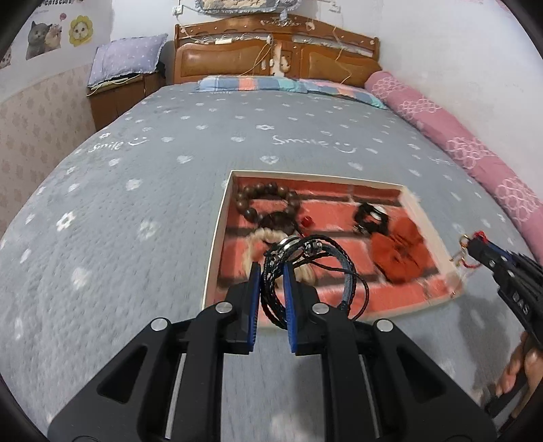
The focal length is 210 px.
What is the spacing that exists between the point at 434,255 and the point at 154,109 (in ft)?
3.593

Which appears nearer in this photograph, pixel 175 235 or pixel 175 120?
pixel 175 235

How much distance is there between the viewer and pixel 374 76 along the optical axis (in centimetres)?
126.8

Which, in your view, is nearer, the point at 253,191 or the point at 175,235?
the point at 175,235

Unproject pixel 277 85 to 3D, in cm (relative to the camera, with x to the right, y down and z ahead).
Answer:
(3.4, -81.2, 112.6)

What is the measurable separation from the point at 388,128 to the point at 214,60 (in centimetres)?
134.1

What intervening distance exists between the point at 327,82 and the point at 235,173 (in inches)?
56.85

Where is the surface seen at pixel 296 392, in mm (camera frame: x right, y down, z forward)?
(23, 162, 143)

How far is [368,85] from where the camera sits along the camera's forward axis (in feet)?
4.345

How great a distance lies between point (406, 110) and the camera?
3.280ft

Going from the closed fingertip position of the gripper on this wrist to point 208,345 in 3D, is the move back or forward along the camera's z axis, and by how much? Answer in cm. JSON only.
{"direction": "back", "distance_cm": 7.7}

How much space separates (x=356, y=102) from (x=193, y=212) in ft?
4.324

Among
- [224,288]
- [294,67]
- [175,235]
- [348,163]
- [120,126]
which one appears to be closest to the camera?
[224,288]

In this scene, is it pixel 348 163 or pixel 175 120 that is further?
pixel 175 120

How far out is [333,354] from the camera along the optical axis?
0.163 ft

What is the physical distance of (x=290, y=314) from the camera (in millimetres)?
74

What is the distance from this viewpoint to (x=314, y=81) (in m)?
1.296

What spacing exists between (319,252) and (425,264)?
20.1cm

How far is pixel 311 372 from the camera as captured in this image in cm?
15.8

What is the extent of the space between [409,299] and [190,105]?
99.8 centimetres

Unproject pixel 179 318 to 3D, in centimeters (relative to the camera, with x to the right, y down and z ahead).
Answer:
(-9.6, 10.6, 18.5)

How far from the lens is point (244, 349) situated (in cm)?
6.0

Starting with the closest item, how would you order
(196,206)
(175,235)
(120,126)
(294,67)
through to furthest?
(175,235), (196,206), (120,126), (294,67)

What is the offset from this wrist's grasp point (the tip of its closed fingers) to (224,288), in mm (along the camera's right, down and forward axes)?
(-52, 44, 88)

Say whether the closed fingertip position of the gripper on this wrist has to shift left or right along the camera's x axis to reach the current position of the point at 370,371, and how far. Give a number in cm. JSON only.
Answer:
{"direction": "right", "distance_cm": 3.4}

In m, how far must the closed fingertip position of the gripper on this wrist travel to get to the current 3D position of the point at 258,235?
0.115

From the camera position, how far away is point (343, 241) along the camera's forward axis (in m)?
0.281
